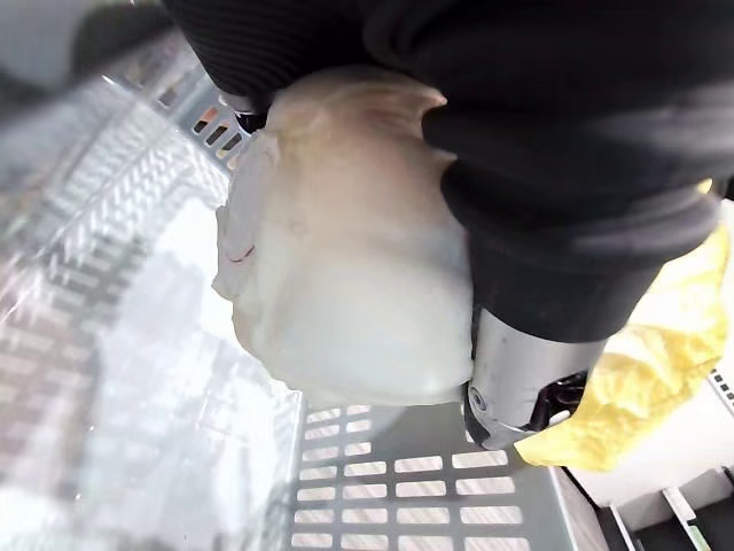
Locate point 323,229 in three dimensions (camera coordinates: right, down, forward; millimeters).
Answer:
(-12, -13, 79)

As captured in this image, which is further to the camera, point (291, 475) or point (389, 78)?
point (291, 475)

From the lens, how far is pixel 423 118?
64 mm

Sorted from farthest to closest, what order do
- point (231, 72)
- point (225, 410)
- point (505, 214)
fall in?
point (225, 410)
point (231, 72)
point (505, 214)

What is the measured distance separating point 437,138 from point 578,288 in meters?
0.04

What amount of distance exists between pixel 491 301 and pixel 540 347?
1.4 cm

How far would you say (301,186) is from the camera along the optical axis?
0.259 ft

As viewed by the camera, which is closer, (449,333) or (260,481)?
(449,333)

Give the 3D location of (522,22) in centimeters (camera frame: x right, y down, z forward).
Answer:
(1.8, -3.3, 4.4)

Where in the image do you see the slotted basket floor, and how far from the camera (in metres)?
(390, 494), 0.227 metres

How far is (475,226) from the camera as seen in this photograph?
0.214 ft

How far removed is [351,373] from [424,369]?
17mm

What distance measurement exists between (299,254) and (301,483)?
0.25m

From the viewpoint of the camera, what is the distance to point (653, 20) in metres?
0.04

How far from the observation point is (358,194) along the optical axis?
0.249 ft

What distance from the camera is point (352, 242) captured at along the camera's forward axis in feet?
0.25

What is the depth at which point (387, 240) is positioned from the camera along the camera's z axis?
7.6cm

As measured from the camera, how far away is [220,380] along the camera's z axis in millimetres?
262
